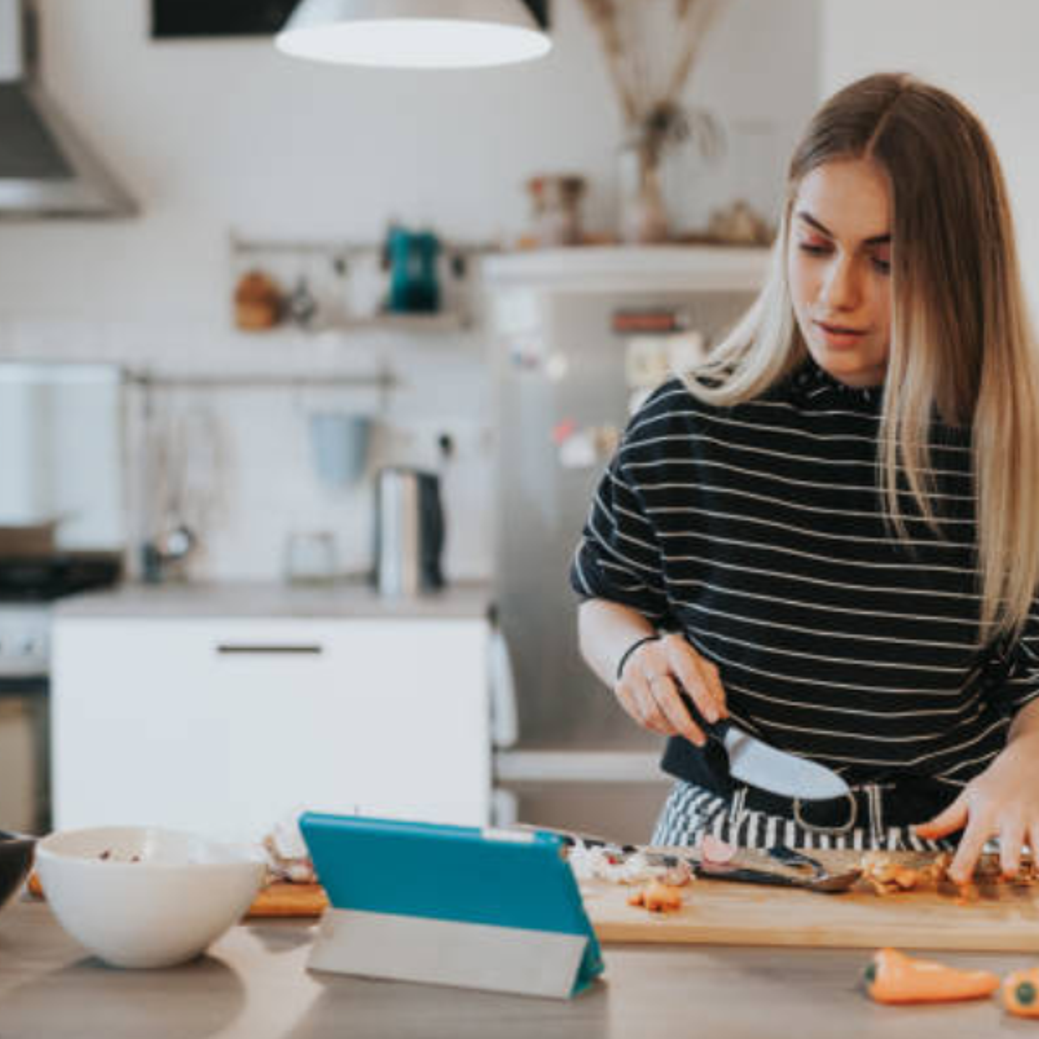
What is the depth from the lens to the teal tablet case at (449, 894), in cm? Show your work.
Edges: (319, 927), (603, 957)
Real size across the line of sight ≈ 20.5 cm
Apparent size = √((603 - 319)² + (957 - 927)²) = 286 px
Focal length ≈ 1710 px
Distance = focal length × real size / apparent size = 1710 × 20.5 / 286 = 122.6 cm
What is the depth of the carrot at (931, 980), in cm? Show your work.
Edges: (868, 967), (995, 996)
Real size across the line of sight ≈ 9.0 cm
Apparent size = √((995 - 868)² + (996 - 967)²) = 130 px
Distance = focal length × real size / apparent size = 1710 × 9.0 / 130 = 118.4 cm
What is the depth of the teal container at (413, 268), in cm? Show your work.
Edges: (412, 228), (411, 314)
Real size across the line of sight ≈ 21.6 cm
Apparent size = √((412 - 411)² + (314 - 228)²) = 86 px
Distance = focal length × real size / apparent size = 1710 × 21.6 / 86 = 429.5 cm
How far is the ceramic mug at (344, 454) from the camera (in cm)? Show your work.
Edges: (340, 412), (340, 488)
Real size across the line of sight ≈ 19.6 cm
Apparent size = 488 - 412 = 76 px
Distance = focal length × real size / apparent size = 1710 × 19.6 / 76 = 441.0 cm
